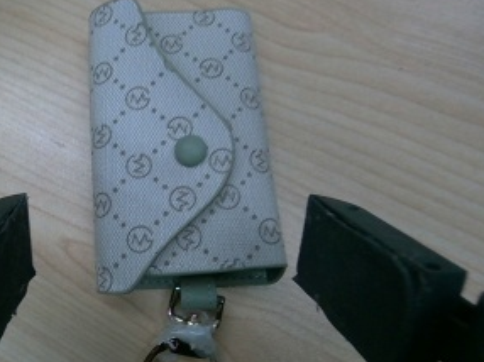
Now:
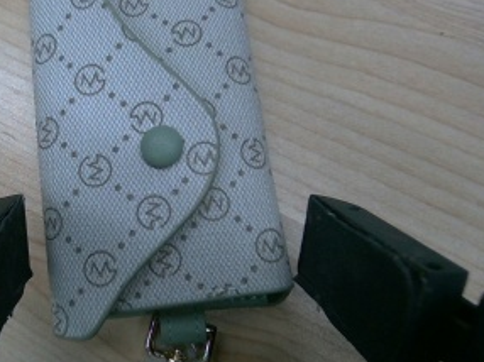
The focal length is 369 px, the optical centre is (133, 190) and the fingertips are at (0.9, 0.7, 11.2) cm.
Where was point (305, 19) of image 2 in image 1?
[294, 56]
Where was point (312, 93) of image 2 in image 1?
[301, 113]
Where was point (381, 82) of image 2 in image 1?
[355, 105]
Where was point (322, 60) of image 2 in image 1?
[309, 87]
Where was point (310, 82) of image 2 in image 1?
[300, 104]
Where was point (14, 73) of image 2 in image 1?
[65, 96]
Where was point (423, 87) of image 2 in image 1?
[388, 109]
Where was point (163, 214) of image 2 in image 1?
[190, 200]
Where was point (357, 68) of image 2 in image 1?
[337, 94]
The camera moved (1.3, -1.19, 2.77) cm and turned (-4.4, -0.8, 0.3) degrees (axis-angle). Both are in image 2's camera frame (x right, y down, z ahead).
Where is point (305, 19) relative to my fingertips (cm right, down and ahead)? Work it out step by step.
In image 1: (294, 56)
Lens distortion: small
With the camera's turn undone = (294, 56) rotated by (4.4, 0.8, -0.3) degrees = (305, 21)
Shift in y = 21 - 19 = 2 px, too small to triangulate
Depth: about 12.2 cm
Right of the camera = (x - centre x) * depth / focal length = (305 - 133) * 12.2 / 369 = 5.7 cm
Down from the camera = (y - centre y) * depth / focal length = (19 - 190) * 12.2 / 369 = -5.7 cm
From the fingertips = (right, down, depth) - fingertips = (5.7, -5.7, 12.2) - (0.9, 0.7, 11.2) = (4.8, -6.4, 1.0) cm
Between the fingers? no
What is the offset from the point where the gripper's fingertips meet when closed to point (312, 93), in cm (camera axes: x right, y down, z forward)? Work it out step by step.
In image 1: (301, 113)
Lens distortion: small
With the camera's turn undone = (301, 113) rotated by (4.4, 0.8, -0.3) degrees = (310, 81)
Shift in y = 81 - 93 = -12 px
Pixels from centre = 81 - 190 = -109 px
Depth = (focal length * move down - pixels from centre * move ahead) / shift = (369 * (-1.19) - (-109) * 2.77) / (-12) = (-439.11 - (-301.93)) / (-12) = -137.18 / (-12) = 11.4 cm
Right of the camera = (x - centre x) * depth / focal length = (312 - 133) * 11.4 / 369 = 5.5 cm
Down from the camera = (y - centre y) * depth / focal length = (93 - 190) * 11.4 / 369 = -3.0 cm
From the fingertips = (right, down, depth) - fingertips = (5.5, -3.0, 11.4) - (0.9, 0.7, 11.2) = (4.6, -3.7, 0.2) cm
Between the fingers? no
